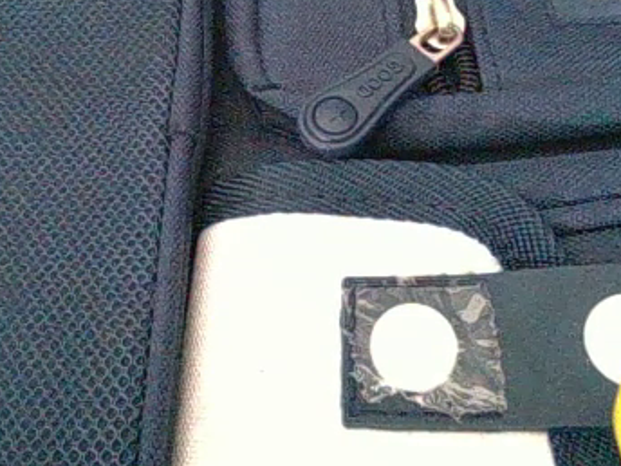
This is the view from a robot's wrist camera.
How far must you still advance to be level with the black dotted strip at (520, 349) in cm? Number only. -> 1.7
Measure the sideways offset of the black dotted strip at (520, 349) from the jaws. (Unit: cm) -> right: 4.1
